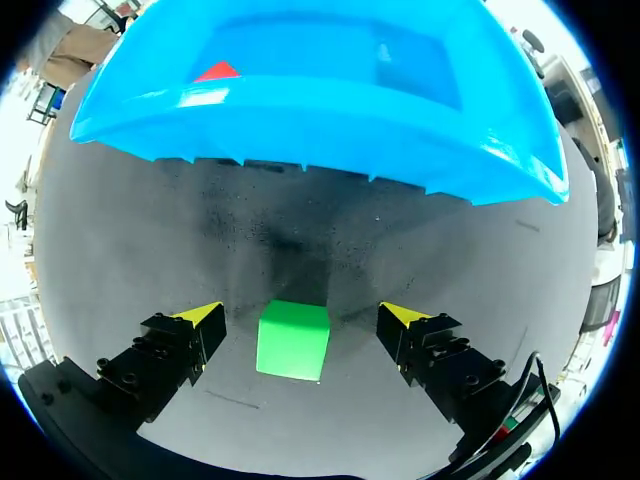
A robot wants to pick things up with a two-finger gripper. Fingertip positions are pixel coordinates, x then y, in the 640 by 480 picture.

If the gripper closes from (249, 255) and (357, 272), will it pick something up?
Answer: No

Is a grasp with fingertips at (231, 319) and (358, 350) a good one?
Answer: Yes

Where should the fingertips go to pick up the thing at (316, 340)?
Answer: [[246, 324], [345, 338]]

